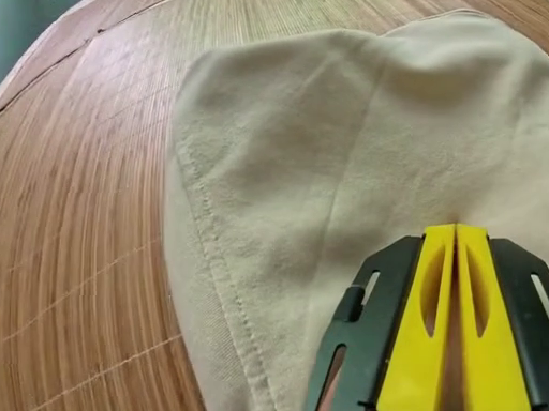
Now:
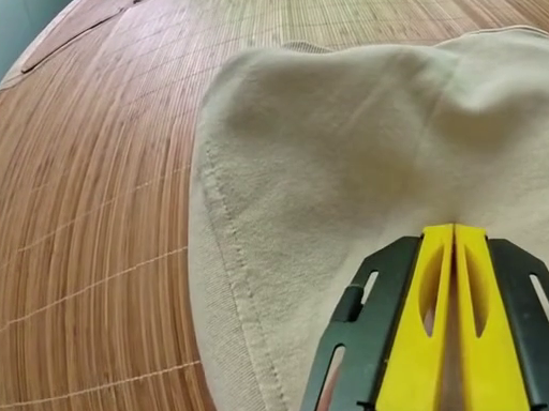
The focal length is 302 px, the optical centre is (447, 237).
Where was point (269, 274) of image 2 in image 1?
[241, 228]
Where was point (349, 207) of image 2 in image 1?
[310, 169]
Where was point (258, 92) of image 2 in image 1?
[225, 83]
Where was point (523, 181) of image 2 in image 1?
[470, 135]
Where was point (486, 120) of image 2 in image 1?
[430, 88]
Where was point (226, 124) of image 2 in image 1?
[199, 113]
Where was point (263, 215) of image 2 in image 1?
[234, 181]
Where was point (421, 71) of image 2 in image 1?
[369, 53]
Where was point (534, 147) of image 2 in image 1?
[478, 106]
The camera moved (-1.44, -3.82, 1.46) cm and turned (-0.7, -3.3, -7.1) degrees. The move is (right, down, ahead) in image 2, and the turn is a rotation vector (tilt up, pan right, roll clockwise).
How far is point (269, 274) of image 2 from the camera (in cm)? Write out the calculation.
In image 1: (241, 228)
Lens distortion: too large to triangulate
Estimated depth ≈ 13.5 cm
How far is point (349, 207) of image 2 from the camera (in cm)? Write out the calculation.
In image 1: (310, 169)
Lens distortion: too large to triangulate
Estimated depth ≈ 16.9 cm
